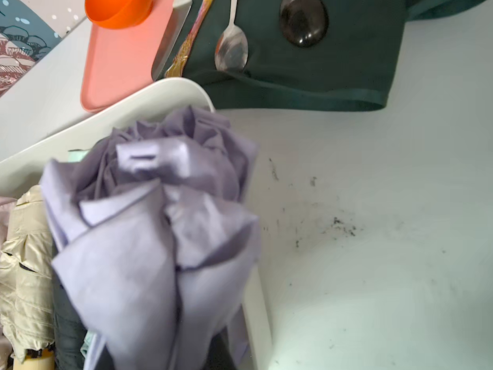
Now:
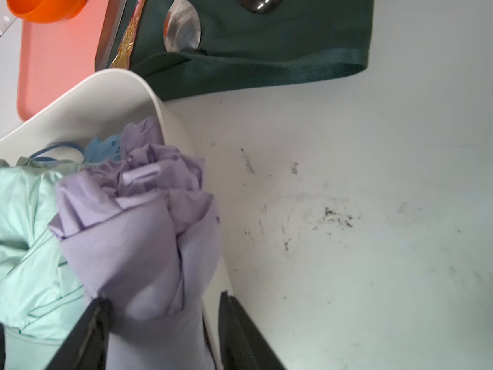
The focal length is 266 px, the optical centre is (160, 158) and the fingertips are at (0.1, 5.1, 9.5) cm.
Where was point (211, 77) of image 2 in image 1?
[252, 95]
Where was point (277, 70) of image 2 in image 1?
[309, 97]
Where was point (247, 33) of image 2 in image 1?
[288, 62]
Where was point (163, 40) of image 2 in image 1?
[214, 57]
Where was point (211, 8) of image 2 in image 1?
[259, 36]
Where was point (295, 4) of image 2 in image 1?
[333, 44]
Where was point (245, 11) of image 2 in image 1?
[289, 43]
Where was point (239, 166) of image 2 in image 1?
[265, 173]
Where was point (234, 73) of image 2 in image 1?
[273, 95]
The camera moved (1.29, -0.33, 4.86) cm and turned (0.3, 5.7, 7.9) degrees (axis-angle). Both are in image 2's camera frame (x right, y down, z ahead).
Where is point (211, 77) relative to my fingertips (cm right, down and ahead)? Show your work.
In image 1: (252, 95)
Lens distortion: small
Corrected for the turn = (252, 95) rotated by (-0.3, -5.7, -7.9) degrees = (214, 88)
Disparity in y = 88 - 77 = 11 px
Pixels from centre = 88 - 158 = -70 px
Depth = (focal length · move down - pixels from centre · move ahead) / disparity = (266 · (-0.33) - (-70) · 4.86) / 11 = (-87.78 - (-340.2)) / 11 = 252.42 / 11 = 22.9 cm
Right of the camera ≈ 4.3 cm
Down from the camera ≈ -6.5 cm
From the fingertips = (right, down, depth) - fingertips = (4.3, -6.5, 22.9) - (0.1, 5.1, 9.5) = (4.2, -11.6, 13.4) cm
Between the fingers? no
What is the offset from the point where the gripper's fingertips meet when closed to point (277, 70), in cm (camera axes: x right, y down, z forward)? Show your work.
In image 1: (309, 97)
Lens distortion: small
Corrected for the turn = (309, 97) rotated by (-0.3, -5.7, -7.9) degrees = (267, 84)
Disparity in y = 84 - 70 = 14 px
Pixels from centre = 84 - 158 = -74 px
Depth = (focal length · move down - pixels from centre · move ahead) / disparity = (266 · (-0.33) - (-74) · 4.86) / 14 = (-87.78 - (-359.64)) / 14 = 271.86 / 14 = 19.4 cm
Right of the camera ≈ 8.5 cm
Down from the camera ≈ -6.0 cm
From the fingertips = (right, down, depth) - fingertips = (8.5, -6.0, 19.4) - (0.1, 5.1, 9.5) = (8.4, -11.1, 9.9) cm
Between the fingers? no
